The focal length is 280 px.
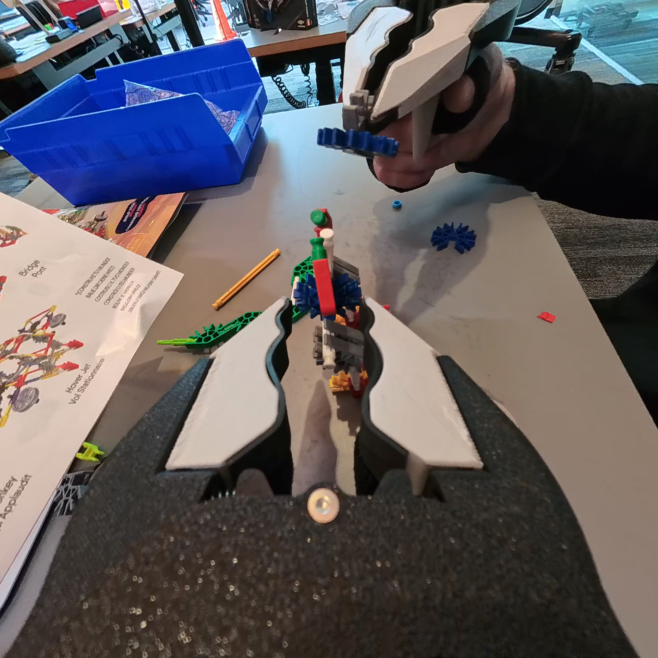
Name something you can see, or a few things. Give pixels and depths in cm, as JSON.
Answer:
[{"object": "blue toothed connector", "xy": [356, 142], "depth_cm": 11.8}, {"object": "grey tabletop", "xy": [480, 374], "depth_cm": 18.7}, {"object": "blue bin", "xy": [135, 142], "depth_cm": 32.8}, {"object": "small construction-toy assembly", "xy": [329, 309], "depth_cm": 11.5}]

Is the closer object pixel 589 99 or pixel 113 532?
pixel 113 532

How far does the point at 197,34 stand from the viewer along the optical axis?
3.412 ft

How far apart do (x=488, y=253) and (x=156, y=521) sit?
0.913ft

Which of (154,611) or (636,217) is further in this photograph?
(636,217)

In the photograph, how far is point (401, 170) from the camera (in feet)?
0.745

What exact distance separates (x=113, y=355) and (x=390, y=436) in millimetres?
131

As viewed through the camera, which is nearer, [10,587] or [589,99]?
[10,587]

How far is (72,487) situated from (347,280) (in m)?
0.215

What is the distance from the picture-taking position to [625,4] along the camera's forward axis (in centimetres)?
254.9

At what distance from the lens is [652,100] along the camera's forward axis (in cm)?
22.8

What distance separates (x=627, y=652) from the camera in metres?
0.039

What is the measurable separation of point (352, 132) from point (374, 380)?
0.102 meters

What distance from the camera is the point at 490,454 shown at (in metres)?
0.064

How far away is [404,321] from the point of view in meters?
0.219

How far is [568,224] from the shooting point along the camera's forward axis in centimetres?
124.6

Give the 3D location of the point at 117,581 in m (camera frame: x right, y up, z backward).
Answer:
(-0.032, -0.039, -0.042)

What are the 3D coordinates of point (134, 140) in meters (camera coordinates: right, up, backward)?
(-0.229, 0.222, -0.325)
